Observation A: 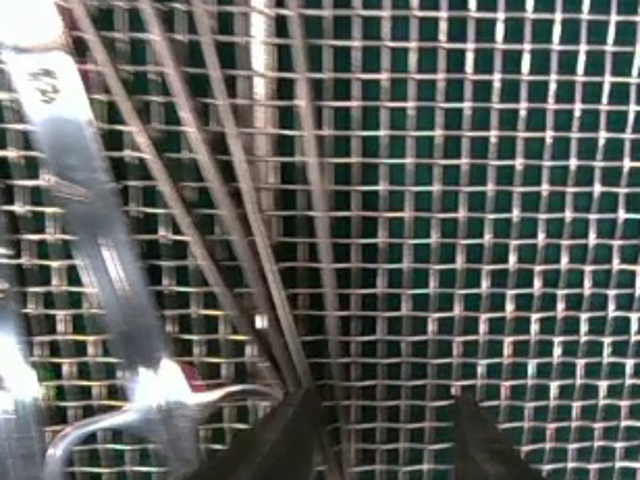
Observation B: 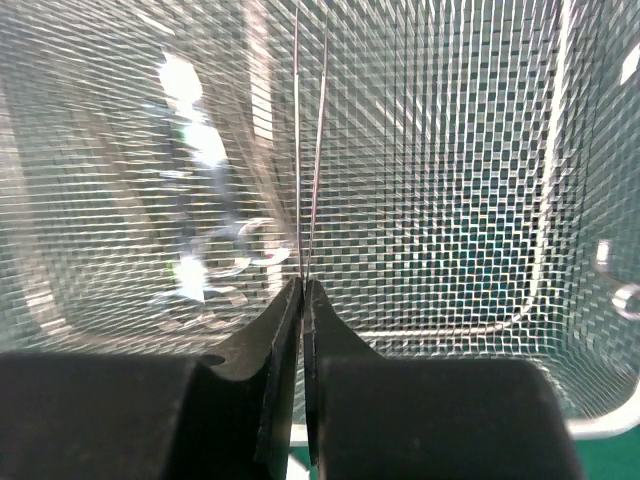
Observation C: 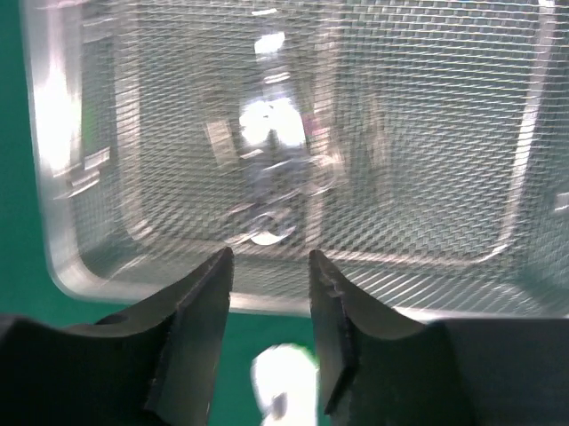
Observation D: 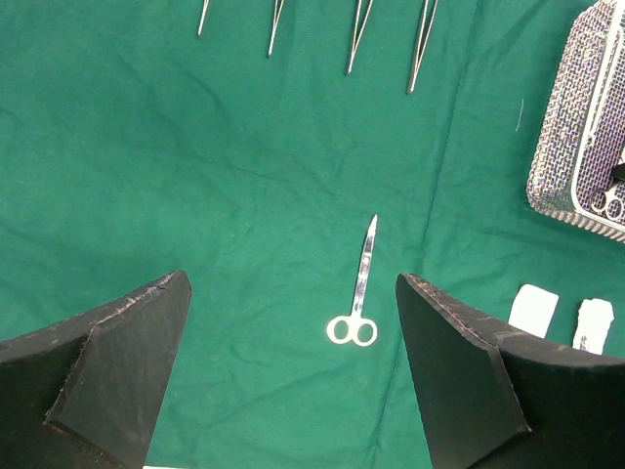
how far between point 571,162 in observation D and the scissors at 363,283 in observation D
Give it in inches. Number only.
9.3
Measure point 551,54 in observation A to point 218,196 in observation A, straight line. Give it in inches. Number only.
2.6
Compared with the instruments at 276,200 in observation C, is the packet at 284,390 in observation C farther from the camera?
yes
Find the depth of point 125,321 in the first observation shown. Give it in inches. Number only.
6.2
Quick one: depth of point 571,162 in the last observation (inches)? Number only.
14.6
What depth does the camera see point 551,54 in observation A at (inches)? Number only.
5.8
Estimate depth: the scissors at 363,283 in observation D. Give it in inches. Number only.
15.6
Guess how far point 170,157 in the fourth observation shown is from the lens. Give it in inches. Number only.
13.7
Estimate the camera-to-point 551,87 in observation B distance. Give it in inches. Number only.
8.4
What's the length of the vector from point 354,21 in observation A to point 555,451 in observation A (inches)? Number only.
3.8
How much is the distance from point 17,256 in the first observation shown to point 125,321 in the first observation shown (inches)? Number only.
0.9
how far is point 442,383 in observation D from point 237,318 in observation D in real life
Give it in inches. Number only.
11.5
